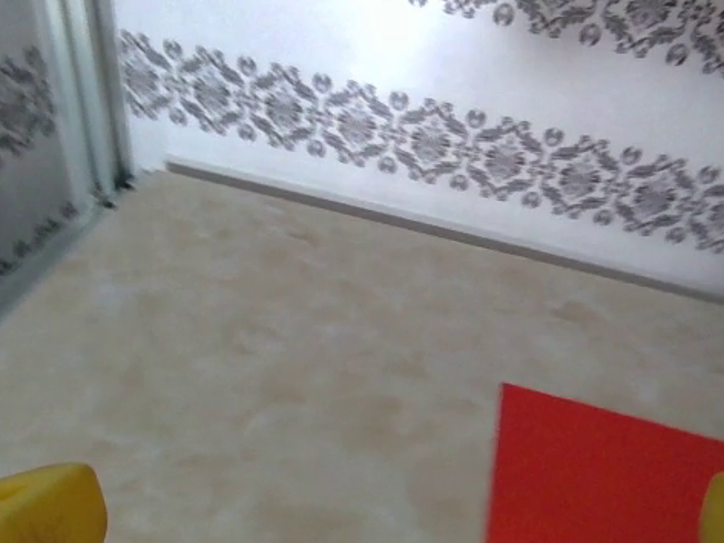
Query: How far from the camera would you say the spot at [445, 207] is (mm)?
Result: It's about 505 millimeters away.
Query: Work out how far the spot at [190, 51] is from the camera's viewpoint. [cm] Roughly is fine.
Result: Looks like 48 centimeters.
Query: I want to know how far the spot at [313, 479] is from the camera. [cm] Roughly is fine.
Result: Roughly 32 centimeters.
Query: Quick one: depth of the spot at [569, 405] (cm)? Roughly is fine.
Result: About 38 centimeters.
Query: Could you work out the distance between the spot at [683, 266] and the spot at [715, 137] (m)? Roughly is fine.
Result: I get 0.11 meters.
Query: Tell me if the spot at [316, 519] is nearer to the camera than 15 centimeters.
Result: No
